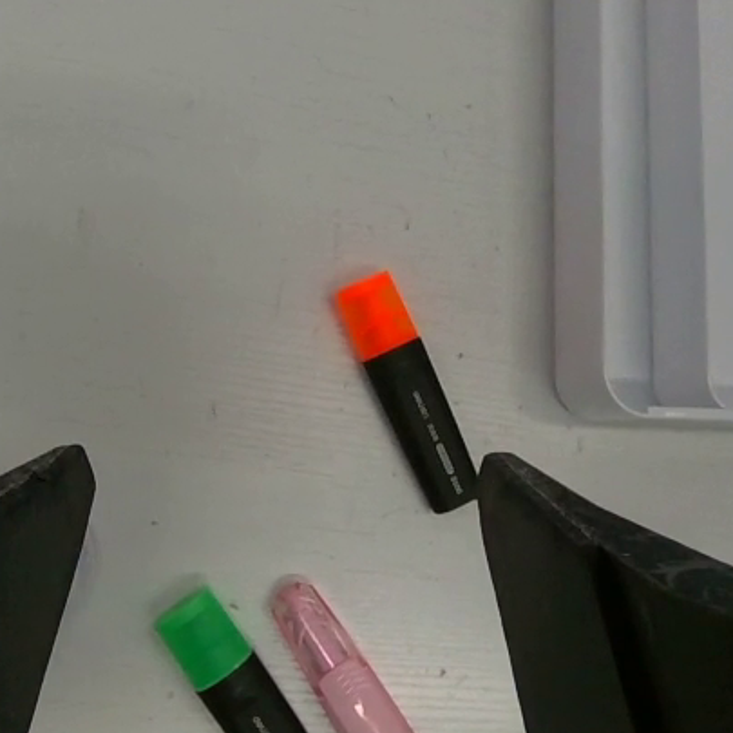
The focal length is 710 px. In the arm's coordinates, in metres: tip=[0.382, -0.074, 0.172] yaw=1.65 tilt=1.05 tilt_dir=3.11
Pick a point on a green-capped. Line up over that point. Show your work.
Green-capped: pixel (245, 697)
Spot straight below the gripper: (229, 481)
Error right in the picture ≈ 0.006 m
Error up in the picture ≈ -0.084 m
Picture right, in the arm's axes = (cos(yaw), sin(yaw)) = (cos(1.65), sin(1.65)) = (-0.079, 0.997)
Picture up, in the arm's axes = (-sin(yaw), cos(yaw)) = (-0.997, -0.079)
Move = error right × picture right + error up × picture up = 0.006 × (-0.079, 0.997) + (-0.084) × (-0.997, -0.079) = (0.083, 0.013) m
New position = tip + move = (0.382, -0.074) + (0.083, 0.013) = (0.465, -0.061) m
Distance to move = √(0.083² + 0.013²) = 0.084 m
Lined up already (within 0.02 m)? 0.084 ≥ 0.02, so no
